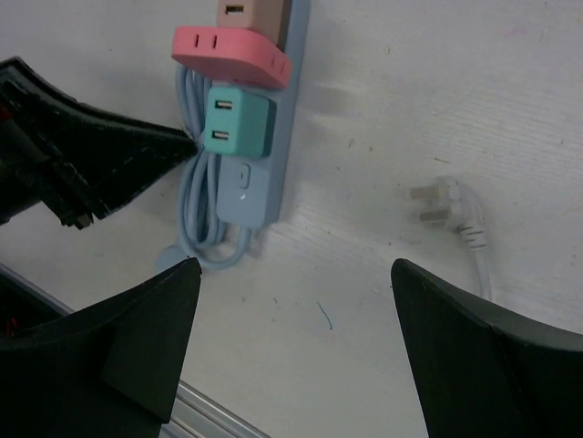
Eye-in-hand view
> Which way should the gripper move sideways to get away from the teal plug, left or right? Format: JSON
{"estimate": "right"}
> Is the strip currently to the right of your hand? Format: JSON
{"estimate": false}
